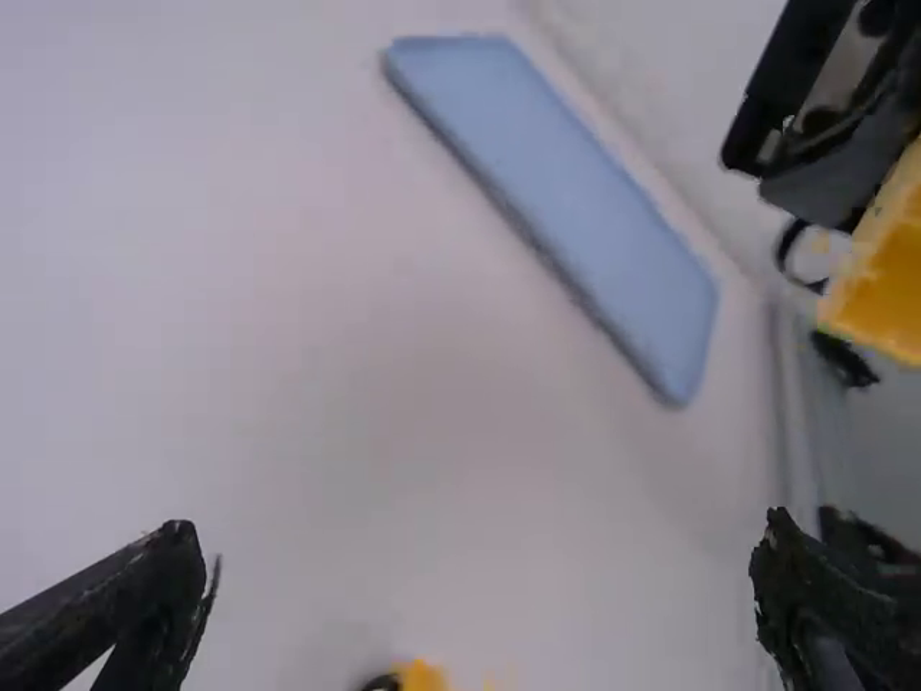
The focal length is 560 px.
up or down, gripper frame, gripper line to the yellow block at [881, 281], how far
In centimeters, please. 3.0 up
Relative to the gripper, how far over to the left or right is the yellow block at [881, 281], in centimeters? 9.5 right
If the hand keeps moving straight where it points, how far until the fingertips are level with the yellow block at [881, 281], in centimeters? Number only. 5.3
